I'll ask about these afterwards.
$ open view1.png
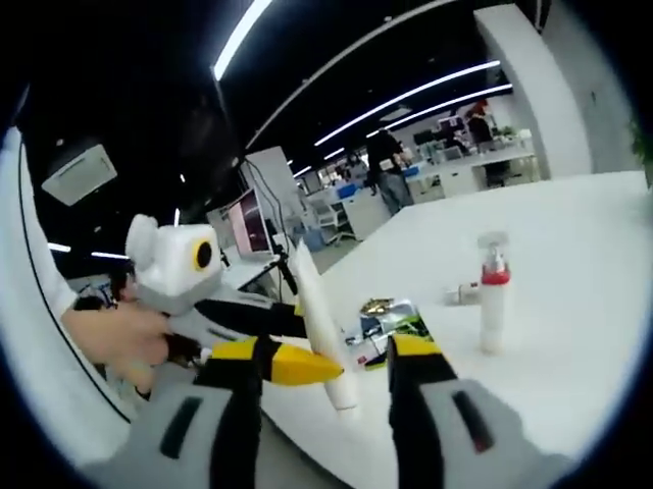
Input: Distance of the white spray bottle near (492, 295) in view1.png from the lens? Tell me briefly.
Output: It's roughly 0.179 m from the lens.
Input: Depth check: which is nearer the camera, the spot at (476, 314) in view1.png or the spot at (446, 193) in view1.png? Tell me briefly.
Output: The spot at (476, 314) in view1.png is closer.
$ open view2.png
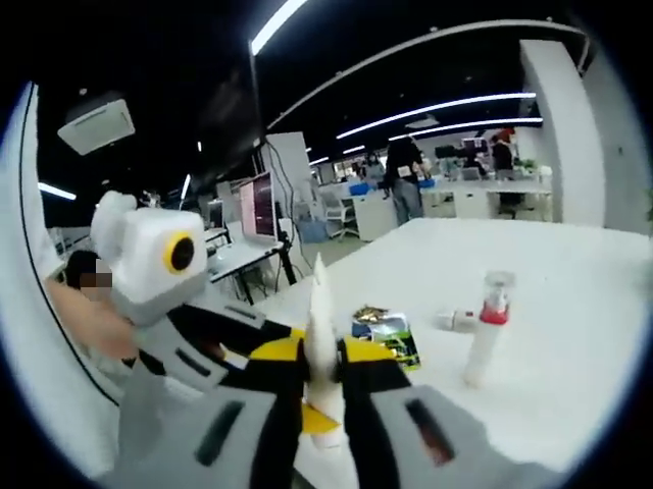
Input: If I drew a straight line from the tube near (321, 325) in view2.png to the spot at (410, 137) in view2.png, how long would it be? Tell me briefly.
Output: About 2.676 m.
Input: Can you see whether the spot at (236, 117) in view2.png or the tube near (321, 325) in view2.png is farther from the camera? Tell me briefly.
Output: I think the spot at (236, 117) in view2.png.
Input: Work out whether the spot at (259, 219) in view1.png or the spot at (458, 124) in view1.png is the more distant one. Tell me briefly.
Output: The spot at (458, 124) in view1.png is the farther one.
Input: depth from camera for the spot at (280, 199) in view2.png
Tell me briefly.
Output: Roughly 4.455 m from the viewpoint.
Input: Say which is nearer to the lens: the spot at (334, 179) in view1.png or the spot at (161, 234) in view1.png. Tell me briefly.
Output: The spot at (161, 234) in view1.png.
